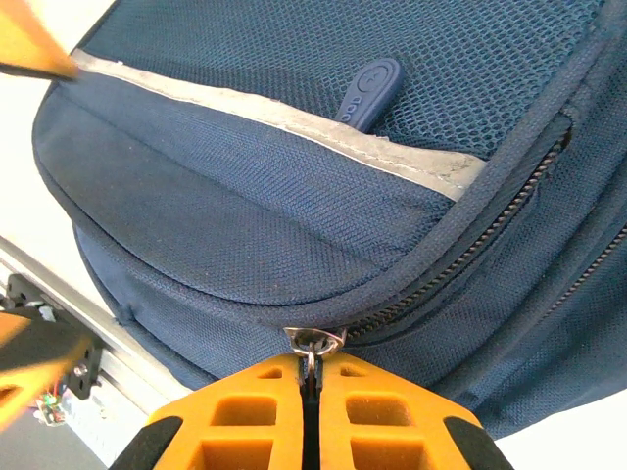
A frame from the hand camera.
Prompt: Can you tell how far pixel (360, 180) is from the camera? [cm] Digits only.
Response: 8.4

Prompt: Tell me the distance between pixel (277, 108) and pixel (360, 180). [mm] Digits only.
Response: 34

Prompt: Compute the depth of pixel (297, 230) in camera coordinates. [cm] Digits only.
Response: 8.9

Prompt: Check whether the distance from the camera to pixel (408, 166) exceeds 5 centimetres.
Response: Yes.

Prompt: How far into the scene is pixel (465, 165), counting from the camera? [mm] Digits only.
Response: 76

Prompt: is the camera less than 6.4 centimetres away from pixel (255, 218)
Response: No.

